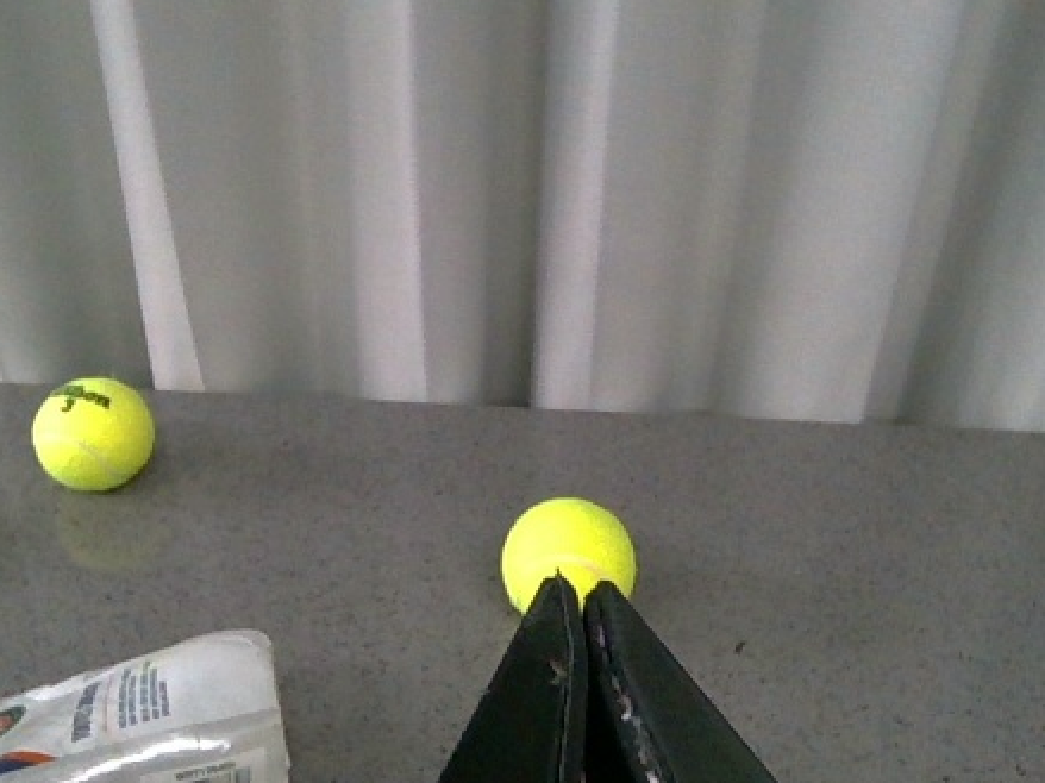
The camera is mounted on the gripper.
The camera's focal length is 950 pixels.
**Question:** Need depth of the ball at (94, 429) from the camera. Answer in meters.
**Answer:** 0.55 m

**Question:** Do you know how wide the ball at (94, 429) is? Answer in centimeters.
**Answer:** 7 cm

